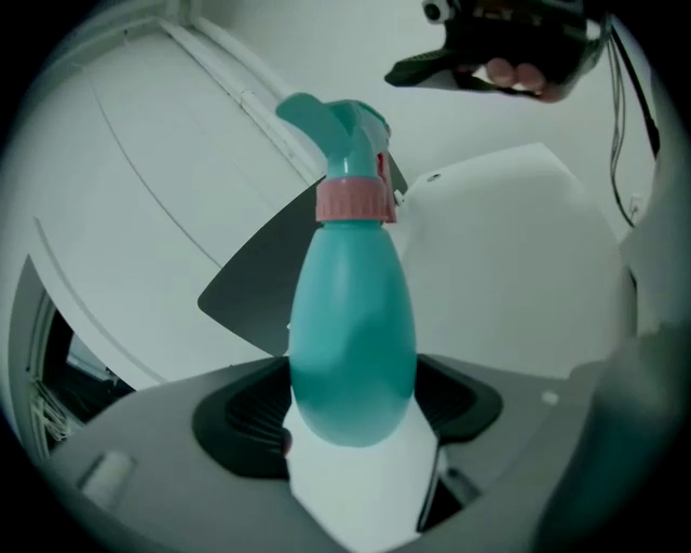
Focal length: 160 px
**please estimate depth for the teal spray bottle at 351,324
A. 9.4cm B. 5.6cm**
B.

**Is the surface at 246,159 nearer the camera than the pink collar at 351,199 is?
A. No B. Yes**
A.

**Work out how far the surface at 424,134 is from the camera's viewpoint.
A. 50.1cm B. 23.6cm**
A.

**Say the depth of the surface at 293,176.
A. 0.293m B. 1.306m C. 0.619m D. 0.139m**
C.

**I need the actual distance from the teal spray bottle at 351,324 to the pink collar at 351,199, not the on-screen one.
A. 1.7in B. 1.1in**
A.

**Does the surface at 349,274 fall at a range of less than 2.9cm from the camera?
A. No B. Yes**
A.

